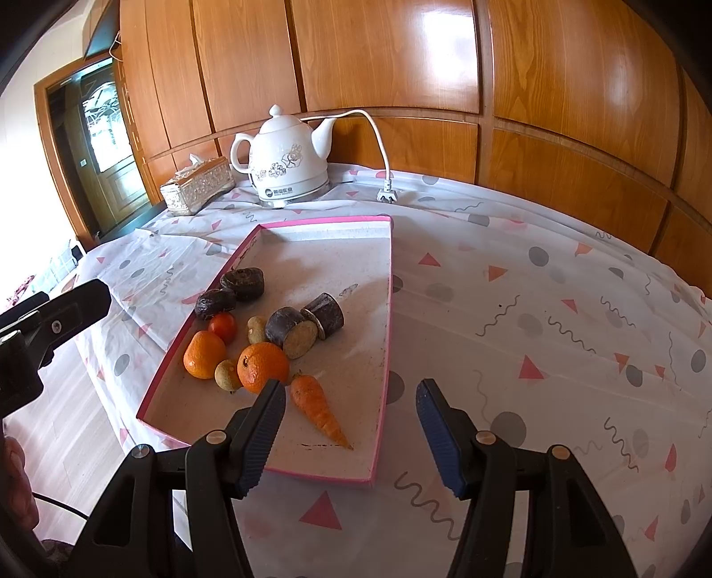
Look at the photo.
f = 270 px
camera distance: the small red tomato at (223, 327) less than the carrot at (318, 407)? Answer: No
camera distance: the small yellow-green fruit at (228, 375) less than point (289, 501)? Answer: No
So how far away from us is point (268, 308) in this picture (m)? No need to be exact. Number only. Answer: 0.27
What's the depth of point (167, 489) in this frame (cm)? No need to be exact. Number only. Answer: 6
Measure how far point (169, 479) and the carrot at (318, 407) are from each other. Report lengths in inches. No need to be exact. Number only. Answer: 5
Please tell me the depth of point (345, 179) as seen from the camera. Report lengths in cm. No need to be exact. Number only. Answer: 52
